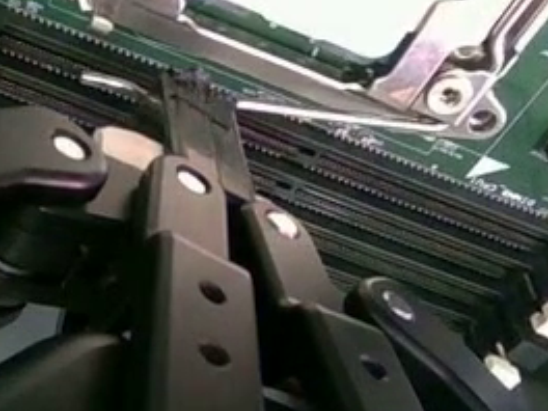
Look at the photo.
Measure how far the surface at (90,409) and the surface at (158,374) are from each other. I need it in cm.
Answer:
The distance is about 0.8 cm.
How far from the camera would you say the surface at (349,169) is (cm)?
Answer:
Approximately 18.3 cm.
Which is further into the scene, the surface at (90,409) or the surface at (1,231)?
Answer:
The surface at (1,231), it's more distant.
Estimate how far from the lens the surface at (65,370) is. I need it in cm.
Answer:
8.4 cm or so.
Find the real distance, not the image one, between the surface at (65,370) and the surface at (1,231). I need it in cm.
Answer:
Close to 3.0 cm.
